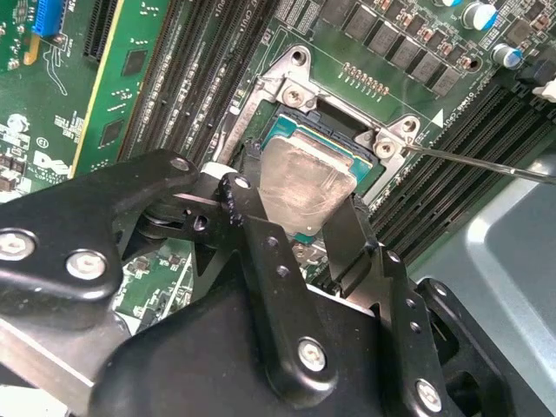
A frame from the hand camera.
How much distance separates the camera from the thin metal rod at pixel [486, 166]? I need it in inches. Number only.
4.4
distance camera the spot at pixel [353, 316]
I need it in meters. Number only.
0.087
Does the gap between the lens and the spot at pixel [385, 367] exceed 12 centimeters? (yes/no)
no
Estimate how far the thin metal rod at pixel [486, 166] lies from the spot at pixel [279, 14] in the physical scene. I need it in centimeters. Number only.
8.9
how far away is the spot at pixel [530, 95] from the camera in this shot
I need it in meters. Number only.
0.132
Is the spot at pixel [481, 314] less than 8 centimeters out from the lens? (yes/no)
no
